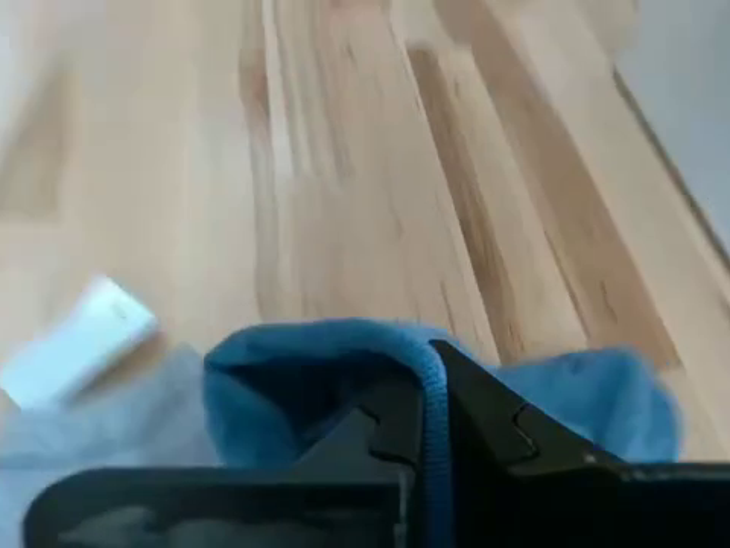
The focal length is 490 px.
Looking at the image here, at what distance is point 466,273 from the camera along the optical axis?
0.23m

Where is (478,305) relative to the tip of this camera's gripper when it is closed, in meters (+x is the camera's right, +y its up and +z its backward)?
(0.036, 0.005, -0.109)

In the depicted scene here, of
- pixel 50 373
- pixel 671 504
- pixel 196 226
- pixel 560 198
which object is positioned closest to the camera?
pixel 671 504

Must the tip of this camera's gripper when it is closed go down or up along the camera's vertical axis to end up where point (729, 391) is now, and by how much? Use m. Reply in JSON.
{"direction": "down", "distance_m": 0.034}

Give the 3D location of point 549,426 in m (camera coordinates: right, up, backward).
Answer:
(0.025, -0.021, -0.066)

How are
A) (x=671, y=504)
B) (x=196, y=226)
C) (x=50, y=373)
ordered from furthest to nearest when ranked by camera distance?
(x=196, y=226) > (x=50, y=373) > (x=671, y=504)

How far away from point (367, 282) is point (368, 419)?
149mm

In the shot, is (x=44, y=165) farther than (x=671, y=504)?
Yes

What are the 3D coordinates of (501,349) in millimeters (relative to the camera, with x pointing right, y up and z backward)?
(58, -32, -207)

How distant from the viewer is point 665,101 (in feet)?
0.93

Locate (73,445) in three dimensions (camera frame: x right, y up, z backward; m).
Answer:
(-0.092, -0.054, -0.157)

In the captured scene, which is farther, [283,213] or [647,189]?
[647,189]

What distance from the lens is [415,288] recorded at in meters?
0.22

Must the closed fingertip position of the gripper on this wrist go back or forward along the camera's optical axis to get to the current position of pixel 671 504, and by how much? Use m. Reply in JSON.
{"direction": "back", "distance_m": 0.075}

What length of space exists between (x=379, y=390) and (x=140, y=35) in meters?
0.29

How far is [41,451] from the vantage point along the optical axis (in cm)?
15.5

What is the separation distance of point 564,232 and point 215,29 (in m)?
0.23

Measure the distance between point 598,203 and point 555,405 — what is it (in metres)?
0.13

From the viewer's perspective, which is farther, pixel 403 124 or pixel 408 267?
pixel 403 124

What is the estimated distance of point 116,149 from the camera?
238mm

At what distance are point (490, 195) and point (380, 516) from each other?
0.773ft

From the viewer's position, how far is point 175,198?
0.23 m

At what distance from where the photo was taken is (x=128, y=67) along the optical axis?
0.885ft

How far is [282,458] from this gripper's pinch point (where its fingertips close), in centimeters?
5.3

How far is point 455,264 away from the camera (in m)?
0.23

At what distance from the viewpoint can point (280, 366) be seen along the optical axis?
0.12m

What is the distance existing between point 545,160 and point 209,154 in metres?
0.18
